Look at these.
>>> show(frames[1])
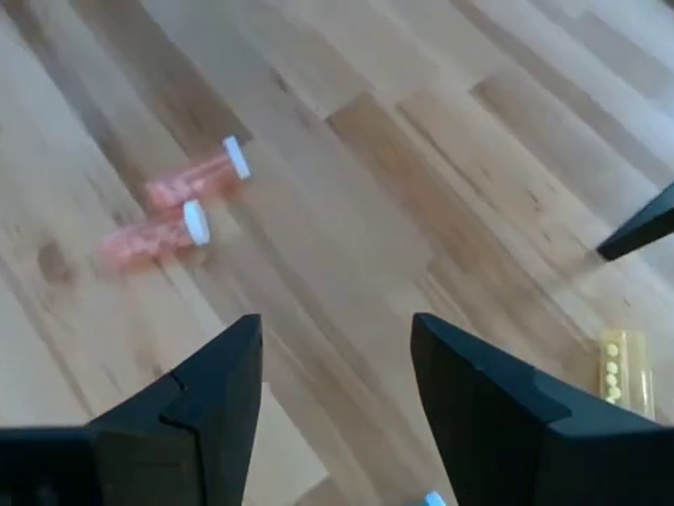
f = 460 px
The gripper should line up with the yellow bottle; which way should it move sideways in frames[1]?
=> right
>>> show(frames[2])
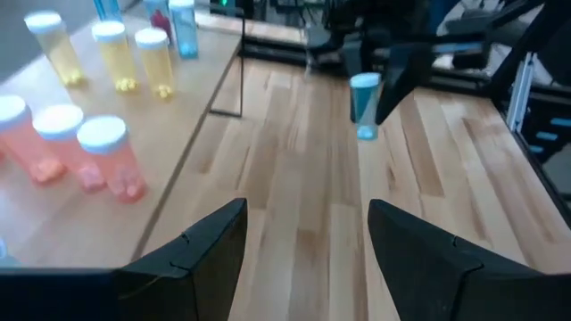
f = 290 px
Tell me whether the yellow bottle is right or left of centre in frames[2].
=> left
